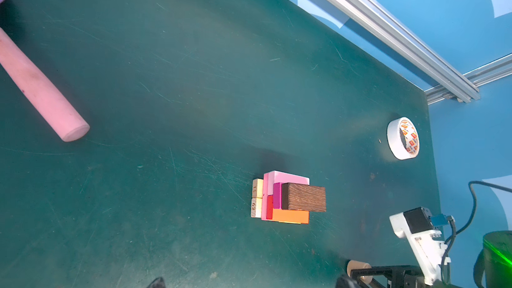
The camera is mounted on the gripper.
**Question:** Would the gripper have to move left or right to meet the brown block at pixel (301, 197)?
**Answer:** right

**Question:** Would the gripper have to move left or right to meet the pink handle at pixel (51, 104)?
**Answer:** left

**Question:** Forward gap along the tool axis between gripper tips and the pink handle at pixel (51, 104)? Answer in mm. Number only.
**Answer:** 130

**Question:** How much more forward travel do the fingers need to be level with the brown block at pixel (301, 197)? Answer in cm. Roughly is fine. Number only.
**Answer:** 14

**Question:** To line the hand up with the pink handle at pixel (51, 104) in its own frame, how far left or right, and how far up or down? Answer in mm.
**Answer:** left by 176, up by 47

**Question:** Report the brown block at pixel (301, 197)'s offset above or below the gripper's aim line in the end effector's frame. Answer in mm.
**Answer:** down by 59

